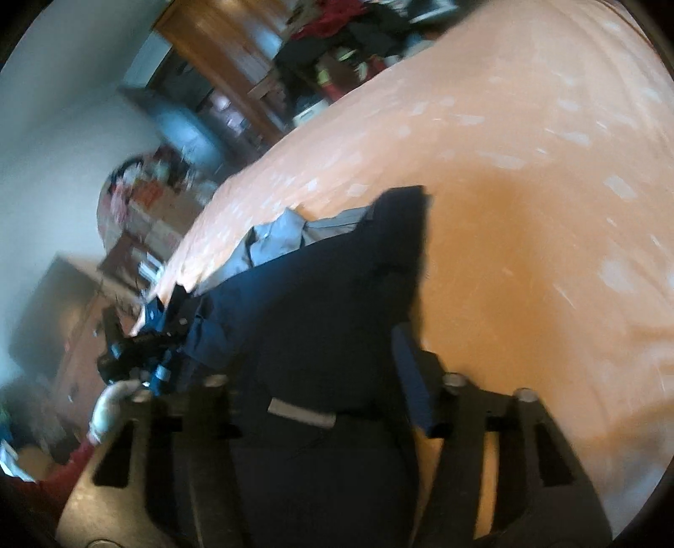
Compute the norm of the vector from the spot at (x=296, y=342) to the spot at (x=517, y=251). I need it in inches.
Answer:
8 in
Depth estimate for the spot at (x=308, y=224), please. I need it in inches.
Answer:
14 in
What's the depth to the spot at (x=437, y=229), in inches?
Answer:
8 in
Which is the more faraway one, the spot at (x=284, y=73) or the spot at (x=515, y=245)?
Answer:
the spot at (x=284, y=73)
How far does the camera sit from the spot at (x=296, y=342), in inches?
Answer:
9 in
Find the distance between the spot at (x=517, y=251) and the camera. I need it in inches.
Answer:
6 in
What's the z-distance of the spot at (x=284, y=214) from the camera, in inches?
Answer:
17 in
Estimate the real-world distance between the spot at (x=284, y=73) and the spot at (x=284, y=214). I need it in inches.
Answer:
60 in
